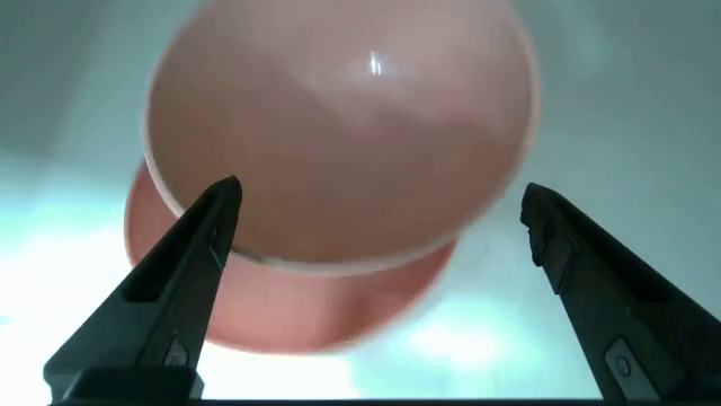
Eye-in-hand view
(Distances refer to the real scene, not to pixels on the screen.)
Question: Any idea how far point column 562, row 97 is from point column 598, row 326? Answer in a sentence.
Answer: A string stretched from point column 562, row 97 to point column 598, row 326 would measure 5.2 in.

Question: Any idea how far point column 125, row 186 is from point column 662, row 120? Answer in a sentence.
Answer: A string stretched from point column 125, row 186 to point column 662, row 120 would measure 10.6 in.

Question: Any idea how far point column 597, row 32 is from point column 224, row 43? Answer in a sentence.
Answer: A string stretched from point column 597, row 32 to point column 224, row 43 would measure 7.4 in.

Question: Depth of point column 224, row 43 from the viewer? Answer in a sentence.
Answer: The estimated depth of point column 224, row 43 from the camera is 6.5 in.

